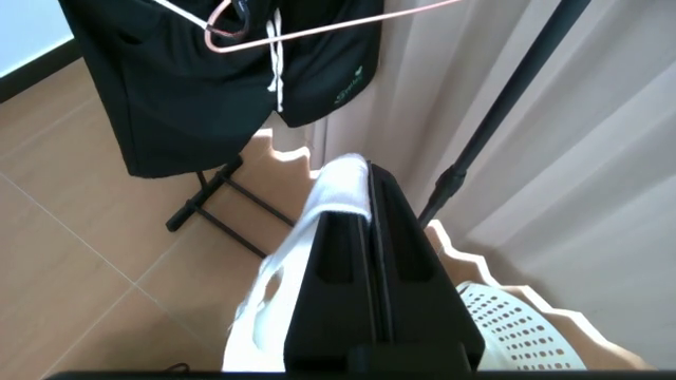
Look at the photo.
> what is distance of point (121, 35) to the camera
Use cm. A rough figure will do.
Around 50 centimeters.
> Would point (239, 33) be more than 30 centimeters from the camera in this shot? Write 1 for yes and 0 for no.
1
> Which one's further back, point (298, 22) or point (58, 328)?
Point (58, 328).
